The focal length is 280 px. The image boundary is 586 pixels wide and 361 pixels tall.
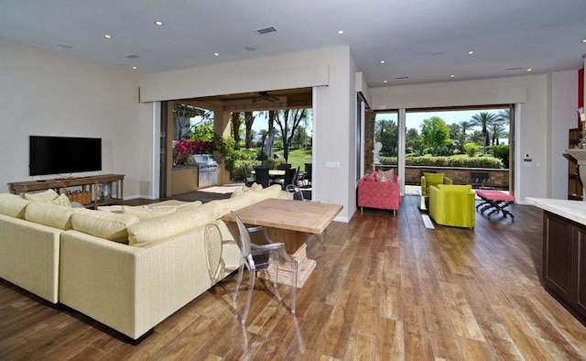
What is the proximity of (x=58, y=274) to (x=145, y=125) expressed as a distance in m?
6.10

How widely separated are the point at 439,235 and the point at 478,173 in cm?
775

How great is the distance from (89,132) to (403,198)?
8.44m

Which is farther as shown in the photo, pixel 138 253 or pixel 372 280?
pixel 372 280

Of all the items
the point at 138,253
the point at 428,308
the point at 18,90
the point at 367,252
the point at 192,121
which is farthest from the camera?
the point at 192,121

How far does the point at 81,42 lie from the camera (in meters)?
5.21

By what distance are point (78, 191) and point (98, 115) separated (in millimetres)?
1886

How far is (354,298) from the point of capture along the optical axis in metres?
2.54

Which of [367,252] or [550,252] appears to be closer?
[550,252]

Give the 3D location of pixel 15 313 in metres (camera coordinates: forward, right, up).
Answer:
(2.24, -2.25, -1.08)

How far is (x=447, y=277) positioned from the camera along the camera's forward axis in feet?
9.78

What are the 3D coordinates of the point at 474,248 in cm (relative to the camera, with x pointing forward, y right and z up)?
(388, 255, -96)

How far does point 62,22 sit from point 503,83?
9744 millimetres

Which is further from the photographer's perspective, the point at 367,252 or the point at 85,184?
the point at 85,184

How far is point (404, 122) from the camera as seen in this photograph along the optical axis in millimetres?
8555

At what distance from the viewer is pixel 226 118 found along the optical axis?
431 inches

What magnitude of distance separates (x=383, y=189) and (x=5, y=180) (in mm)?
7320

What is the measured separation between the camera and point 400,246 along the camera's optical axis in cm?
402

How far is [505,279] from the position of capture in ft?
9.57

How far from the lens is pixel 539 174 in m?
7.32

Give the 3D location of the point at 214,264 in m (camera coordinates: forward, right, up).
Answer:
(2.61, -0.74, -0.79)

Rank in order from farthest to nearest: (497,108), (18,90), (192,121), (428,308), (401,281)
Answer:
(192,121) > (497,108) > (18,90) > (401,281) > (428,308)

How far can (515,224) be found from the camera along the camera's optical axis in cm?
526
